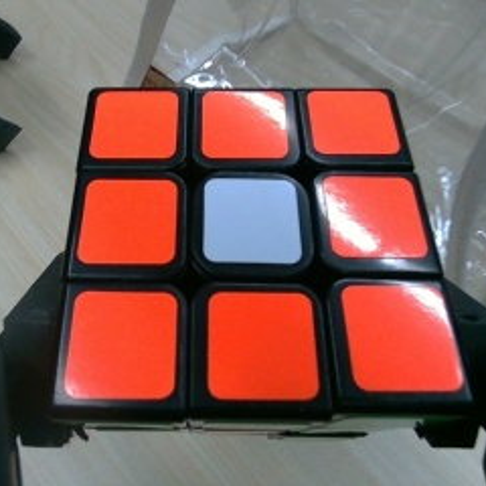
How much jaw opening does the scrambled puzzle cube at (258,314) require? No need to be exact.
About 6 centimetres

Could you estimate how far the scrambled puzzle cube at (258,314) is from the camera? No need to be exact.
About 6 centimetres

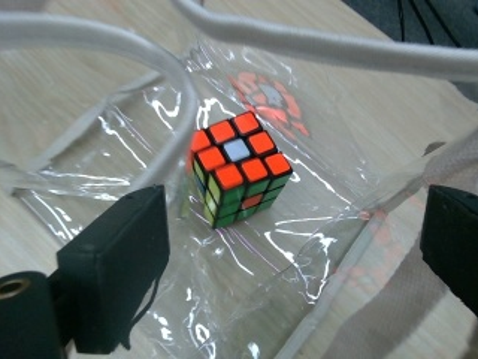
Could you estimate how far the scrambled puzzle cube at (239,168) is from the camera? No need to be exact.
About 23 centimetres

